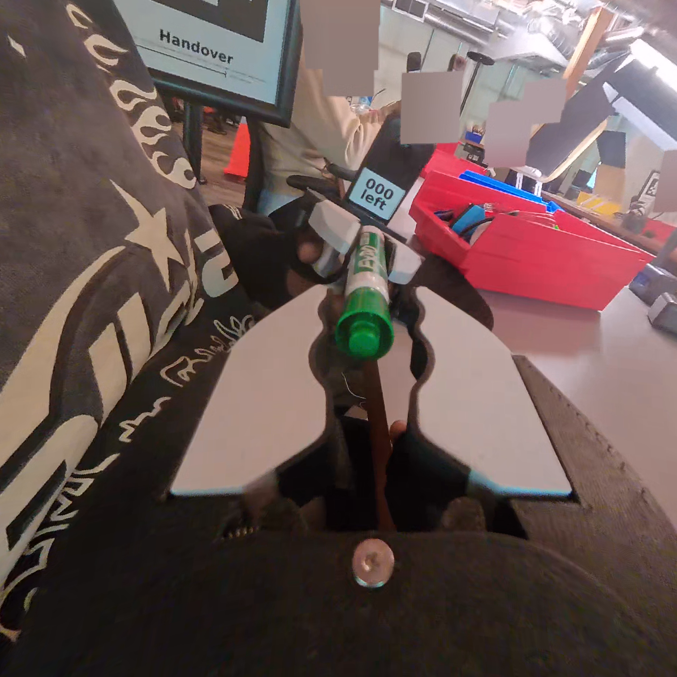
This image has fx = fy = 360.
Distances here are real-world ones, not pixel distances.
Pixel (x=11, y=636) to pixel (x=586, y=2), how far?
roughly 596.0 centimeters
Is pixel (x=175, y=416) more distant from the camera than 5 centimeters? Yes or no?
yes
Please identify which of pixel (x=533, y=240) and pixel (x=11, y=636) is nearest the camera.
pixel (x=11, y=636)
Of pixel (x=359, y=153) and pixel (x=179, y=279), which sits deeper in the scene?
pixel (x=359, y=153)
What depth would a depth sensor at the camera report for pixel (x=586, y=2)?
roughly 354.2 centimeters
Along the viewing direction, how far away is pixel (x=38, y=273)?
roughly 13.8 centimeters
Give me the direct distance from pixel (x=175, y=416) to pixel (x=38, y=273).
roughly 10.0 centimeters
